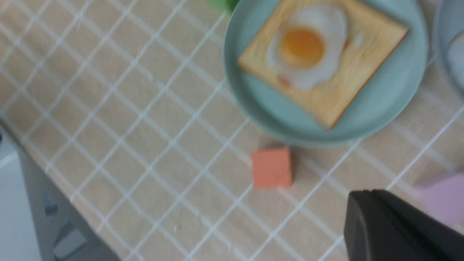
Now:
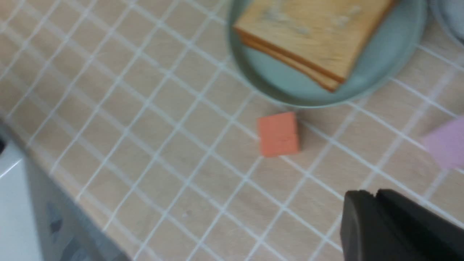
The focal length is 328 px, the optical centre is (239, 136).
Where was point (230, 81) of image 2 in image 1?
[227, 102]
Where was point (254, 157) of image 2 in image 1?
[246, 183]
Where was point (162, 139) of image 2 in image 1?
[156, 154]
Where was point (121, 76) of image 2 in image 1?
[117, 83]
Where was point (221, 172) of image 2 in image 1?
[213, 193]
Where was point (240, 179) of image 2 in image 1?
[232, 202]
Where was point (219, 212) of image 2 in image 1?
[209, 231]
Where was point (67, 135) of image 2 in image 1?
[62, 138]
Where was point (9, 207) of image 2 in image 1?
[6, 201]
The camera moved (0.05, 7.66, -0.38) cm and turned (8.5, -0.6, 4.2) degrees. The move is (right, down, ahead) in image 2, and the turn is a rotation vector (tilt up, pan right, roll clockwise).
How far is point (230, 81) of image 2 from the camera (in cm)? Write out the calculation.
Match in image 1: (227, 102)
Lens distortion: small
Without the rotation = (227, 102) rotated by (-8.5, 0.6, -4.2) degrees = (230, 152)
Disparity in y = 152 - 81 = 71 px
Pixels from centre = 152 - 136 = 16 px
Depth = (focal length · move down - pixels from centre · move ahead) / disparity = (328 · 7.66 - 16 · (-0.38)) / 71 = (2512.48 - (-6.08)) / 71 = 2518.56 / 71 = 35.5 cm
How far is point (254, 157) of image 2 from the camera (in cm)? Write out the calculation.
Match in image 1: (246, 183)
Lens distortion: small
Without the rotation = (246, 183) rotated by (-8.5, 0.6, -4.2) degrees = (255, 233)
Disparity in y = 233 - 157 = 76 px
Pixels from centre = 233 - 136 = 97 px
Depth = (focal length · move down - pixels from centre · move ahead) / disparity = (328 · 7.66 - 97 · (-0.38)) / 76 = (2512.48 - (-36.86)) / 76 = 2549.34 / 76 = 33.5 cm
